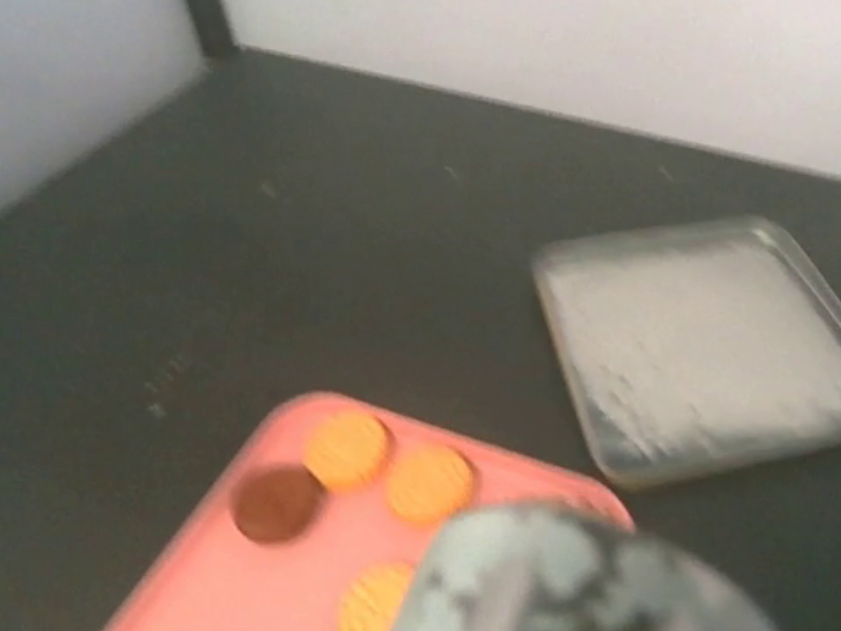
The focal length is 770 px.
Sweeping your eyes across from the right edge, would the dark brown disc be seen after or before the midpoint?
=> After
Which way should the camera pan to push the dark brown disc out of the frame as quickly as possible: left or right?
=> Right
